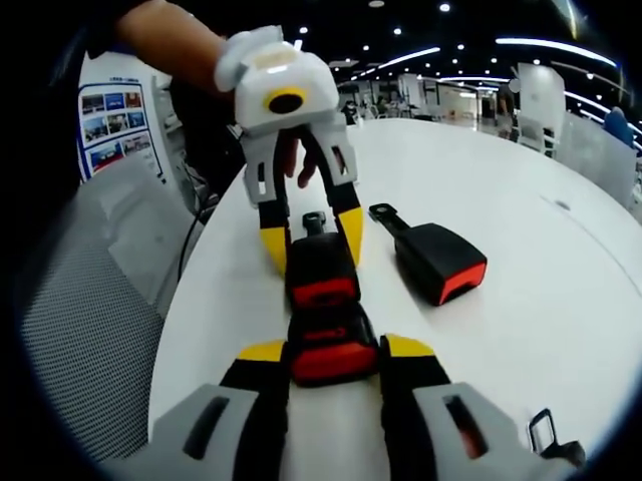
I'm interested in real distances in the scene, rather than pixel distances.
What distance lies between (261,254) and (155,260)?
0.501 feet

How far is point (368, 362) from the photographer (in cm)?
9.9

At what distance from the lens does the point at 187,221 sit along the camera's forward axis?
0.293 metres

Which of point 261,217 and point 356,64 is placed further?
point 356,64

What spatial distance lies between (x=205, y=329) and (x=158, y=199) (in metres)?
0.234

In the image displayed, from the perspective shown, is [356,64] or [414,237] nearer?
[414,237]

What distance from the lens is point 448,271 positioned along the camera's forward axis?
0.120 metres

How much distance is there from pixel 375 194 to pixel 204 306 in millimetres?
259

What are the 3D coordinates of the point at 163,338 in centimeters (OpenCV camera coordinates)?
(-15.7, 8.8, 14.0)

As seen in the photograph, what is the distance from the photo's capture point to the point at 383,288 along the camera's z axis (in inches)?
6.25

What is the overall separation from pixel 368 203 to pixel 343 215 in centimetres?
11.6

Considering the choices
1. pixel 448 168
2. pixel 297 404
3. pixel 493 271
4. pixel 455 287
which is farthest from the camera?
pixel 448 168

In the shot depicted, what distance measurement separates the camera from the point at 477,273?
0.401 ft

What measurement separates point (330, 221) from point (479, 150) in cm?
55.1

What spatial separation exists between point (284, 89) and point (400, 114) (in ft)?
19.210

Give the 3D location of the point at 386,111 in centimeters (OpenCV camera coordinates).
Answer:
(152.2, -351.2, 460.6)

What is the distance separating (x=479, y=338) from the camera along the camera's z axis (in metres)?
0.105

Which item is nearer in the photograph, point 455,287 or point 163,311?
point 455,287

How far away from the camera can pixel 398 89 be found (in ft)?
14.458

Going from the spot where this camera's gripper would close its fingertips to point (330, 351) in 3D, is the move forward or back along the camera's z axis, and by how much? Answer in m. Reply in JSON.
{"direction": "back", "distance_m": 0.026}

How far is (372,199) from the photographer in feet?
0.929

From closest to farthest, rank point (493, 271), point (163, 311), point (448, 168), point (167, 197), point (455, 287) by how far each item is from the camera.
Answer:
point (455, 287), point (493, 271), point (163, 311), point (167, 197), point (448, 168)

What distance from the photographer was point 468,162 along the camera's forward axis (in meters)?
0.381

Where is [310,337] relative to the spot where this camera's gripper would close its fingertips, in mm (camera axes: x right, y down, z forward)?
(-14, -12, -19)

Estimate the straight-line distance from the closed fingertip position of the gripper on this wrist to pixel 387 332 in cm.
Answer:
3.5

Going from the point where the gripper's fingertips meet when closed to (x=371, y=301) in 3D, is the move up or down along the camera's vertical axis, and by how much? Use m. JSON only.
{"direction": "up", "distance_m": 0.020}

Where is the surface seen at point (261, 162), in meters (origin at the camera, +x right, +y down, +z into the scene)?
(-0.056, -0.068, 0.159)
